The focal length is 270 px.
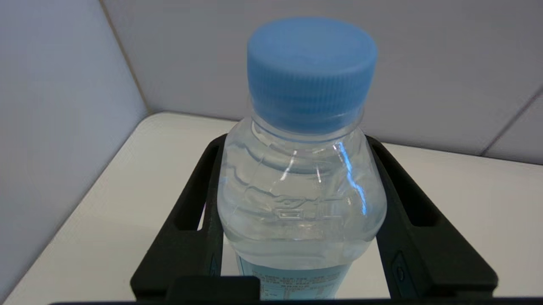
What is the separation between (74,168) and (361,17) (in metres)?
0.289

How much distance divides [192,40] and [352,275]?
0.258m

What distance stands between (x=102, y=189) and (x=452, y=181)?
13.94 inches

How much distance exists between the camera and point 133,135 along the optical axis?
0.318 m

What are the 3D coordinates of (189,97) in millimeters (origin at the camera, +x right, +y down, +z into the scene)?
(-102, -69, 323)

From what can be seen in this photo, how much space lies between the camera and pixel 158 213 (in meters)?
0.252

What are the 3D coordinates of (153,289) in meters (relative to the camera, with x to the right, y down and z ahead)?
(-0.030, 0.032, 0.066)

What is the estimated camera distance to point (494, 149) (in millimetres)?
298

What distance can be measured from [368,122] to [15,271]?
13.53 inches

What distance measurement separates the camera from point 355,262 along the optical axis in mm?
226

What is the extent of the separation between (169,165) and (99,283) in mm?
122

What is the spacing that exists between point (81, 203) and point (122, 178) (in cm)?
4.1

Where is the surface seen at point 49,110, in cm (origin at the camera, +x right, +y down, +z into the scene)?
(-18.4, -3.7, 22.1)

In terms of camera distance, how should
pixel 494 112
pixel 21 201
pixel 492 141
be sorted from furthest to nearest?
pixel 492 141, pixel 494 112, pixel 21 201

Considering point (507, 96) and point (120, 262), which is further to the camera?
point (507, 96)

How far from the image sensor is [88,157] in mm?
267

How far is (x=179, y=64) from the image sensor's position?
0.290m

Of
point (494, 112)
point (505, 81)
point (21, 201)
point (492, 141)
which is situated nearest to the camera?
point (21, 201)

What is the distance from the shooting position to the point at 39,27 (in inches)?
8.00

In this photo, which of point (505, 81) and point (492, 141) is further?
point (492, 141)

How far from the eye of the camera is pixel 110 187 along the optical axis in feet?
0.886

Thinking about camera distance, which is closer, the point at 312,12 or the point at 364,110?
the point at 312,12

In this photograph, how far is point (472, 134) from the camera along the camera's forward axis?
29.0cm
